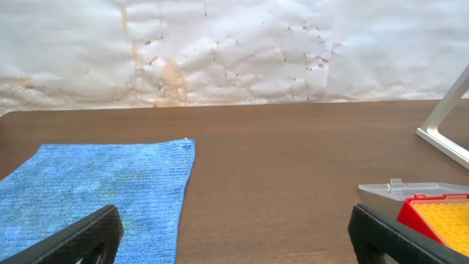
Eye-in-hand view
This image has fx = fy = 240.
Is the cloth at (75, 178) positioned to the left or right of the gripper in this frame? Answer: left
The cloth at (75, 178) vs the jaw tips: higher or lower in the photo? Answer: higher
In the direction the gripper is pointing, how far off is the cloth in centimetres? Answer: 21.4
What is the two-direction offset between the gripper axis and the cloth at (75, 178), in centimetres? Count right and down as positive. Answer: (-25.7, 15.7)
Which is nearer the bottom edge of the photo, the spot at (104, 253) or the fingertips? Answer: the spot at (104, 253)
